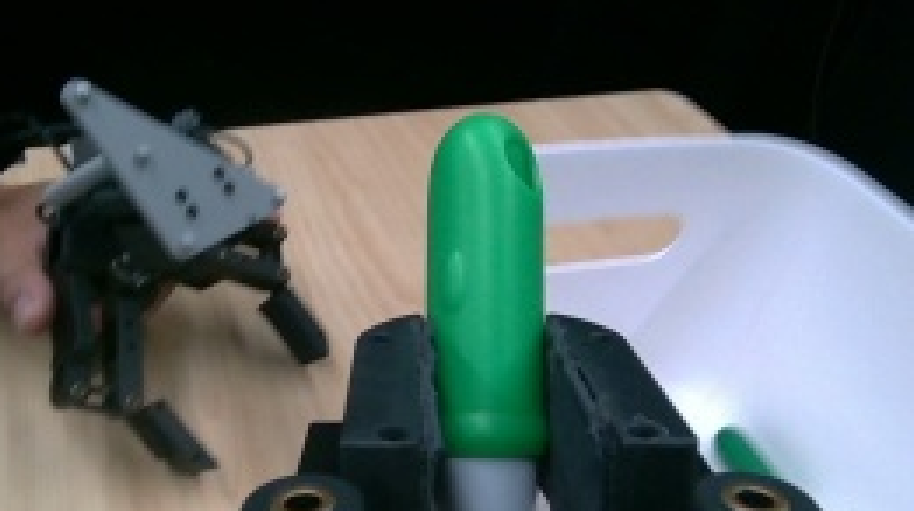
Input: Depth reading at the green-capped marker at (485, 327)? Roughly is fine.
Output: 10 centimeters
